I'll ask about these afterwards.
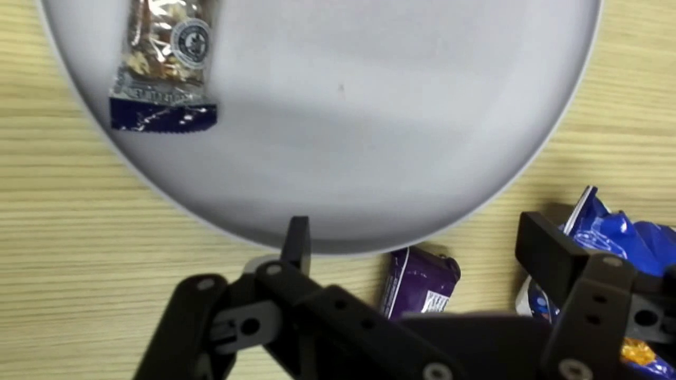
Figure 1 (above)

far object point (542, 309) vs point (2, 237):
Point (542, 309)
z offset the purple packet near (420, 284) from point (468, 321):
5 inches
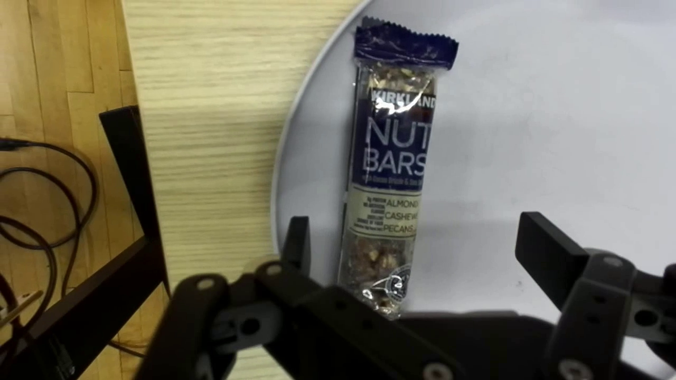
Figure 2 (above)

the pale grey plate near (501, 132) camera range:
8 inches
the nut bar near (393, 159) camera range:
7 inches
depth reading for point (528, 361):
3 inches
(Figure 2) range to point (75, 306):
20 inches
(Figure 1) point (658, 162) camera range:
10 inches
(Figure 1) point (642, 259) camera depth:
9 inches
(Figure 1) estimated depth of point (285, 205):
8 inches
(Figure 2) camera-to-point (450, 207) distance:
8 inches
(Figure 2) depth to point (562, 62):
8 inches
